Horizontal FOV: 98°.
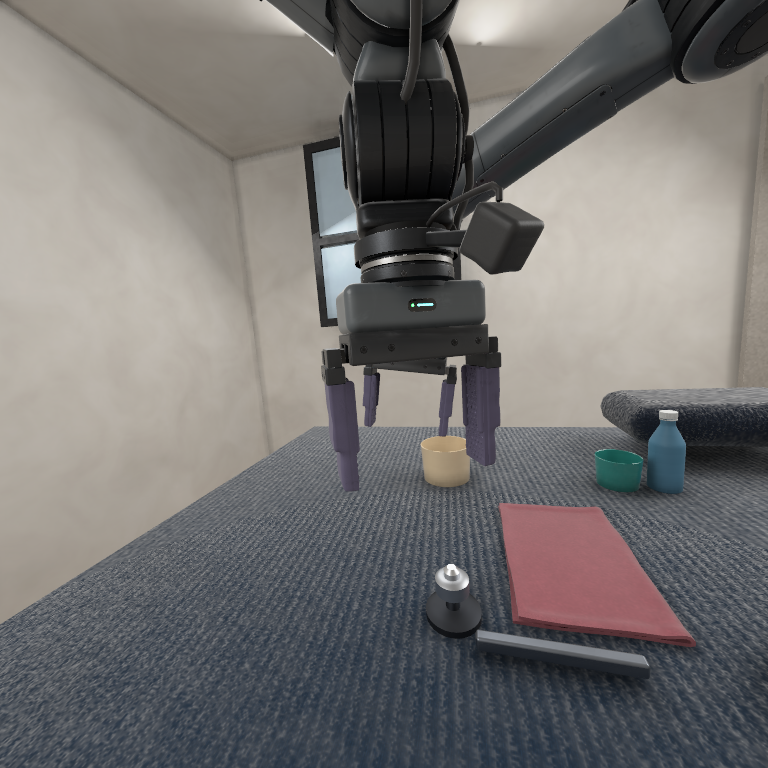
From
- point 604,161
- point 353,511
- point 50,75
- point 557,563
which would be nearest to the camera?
point 557,563

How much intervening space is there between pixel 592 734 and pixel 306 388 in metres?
2.735

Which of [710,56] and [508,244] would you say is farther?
[710,56]

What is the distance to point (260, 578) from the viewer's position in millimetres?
563

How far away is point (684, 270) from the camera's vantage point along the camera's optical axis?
2091 millimetres

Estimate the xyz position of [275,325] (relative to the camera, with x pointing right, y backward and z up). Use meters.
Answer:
(-0.937, -2.870, 0.505)

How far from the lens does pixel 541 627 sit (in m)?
0.433

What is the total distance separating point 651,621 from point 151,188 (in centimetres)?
280.9

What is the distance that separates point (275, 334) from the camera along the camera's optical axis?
2.884 meters

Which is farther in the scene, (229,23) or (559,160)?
(559,160)

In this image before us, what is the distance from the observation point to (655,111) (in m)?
2.001

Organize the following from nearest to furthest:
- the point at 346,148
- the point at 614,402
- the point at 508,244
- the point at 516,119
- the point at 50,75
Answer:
the point at 508,244, the point at 346,148, the point at 516,119, the point at 614,402, the point at 50,75

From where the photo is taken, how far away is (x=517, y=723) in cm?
33.2

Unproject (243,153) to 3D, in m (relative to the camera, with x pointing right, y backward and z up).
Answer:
(-1.112, -2.631, 1.824)

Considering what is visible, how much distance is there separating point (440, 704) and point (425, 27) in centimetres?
56.1

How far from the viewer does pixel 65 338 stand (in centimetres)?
157.4

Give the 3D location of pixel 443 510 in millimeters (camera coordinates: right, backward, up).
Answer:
(131, -733, -279)

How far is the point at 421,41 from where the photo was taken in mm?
183

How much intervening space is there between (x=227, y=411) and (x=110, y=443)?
87.4 centimetres

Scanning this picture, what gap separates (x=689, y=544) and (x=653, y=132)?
2.567m

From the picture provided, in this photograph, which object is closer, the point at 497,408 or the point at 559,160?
the point at 497,408

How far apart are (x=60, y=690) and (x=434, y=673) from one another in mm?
447

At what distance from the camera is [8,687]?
0.406 m
